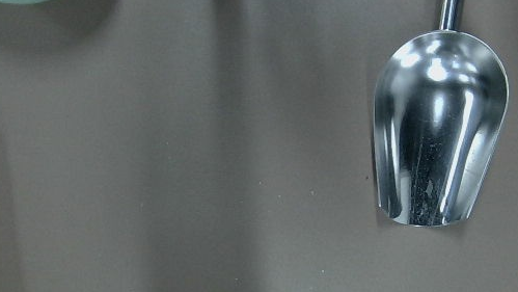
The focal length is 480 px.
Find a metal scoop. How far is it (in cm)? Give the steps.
Location: (442, 87)
Edge pixels: (379, 77), (506, 77)
Span in the image = 506 - 379 = 127 px
Physical span ≈ 8.9 cm
Distance from the camera = focal length × physical span / span in the image = 480 × 8.9 / 127 = 33.6 cm
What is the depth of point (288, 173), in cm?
38.8
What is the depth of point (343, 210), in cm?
38.6
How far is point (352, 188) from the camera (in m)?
0.386
